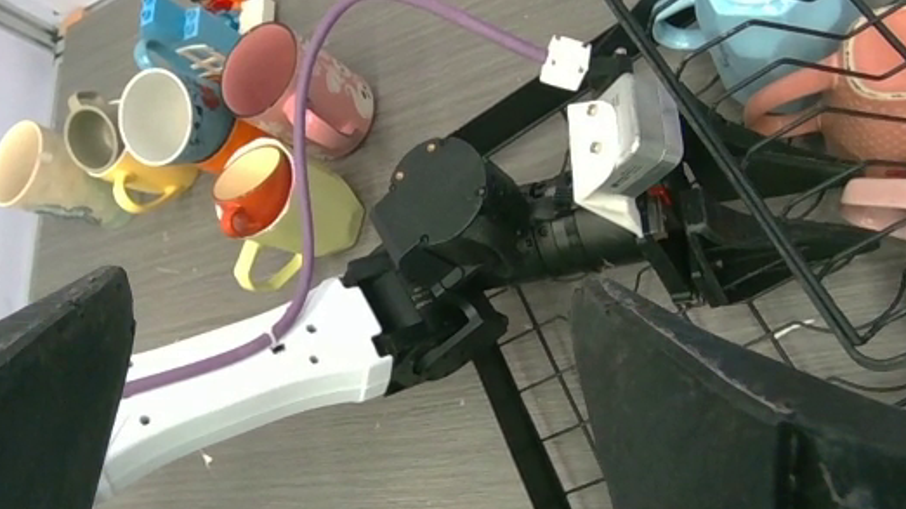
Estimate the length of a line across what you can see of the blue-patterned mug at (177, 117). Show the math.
Real size: about 7.5 cm
Edge pixels: (177, 73), (177, 164)
Size in pixels = 164 - 73 = 91 px
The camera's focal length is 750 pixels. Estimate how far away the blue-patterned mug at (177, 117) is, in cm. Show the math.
Depth = focal length * real size / size in pixels = 750 * 7.5 / 91 = 61.8 cm
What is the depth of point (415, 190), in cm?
38.3
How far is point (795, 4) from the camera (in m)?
0.37
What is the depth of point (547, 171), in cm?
56.4
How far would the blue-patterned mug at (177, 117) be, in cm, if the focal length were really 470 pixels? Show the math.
Depth = focal length * real size / size in pixels = 470 * 7.5 / 91 = 38.7 cm
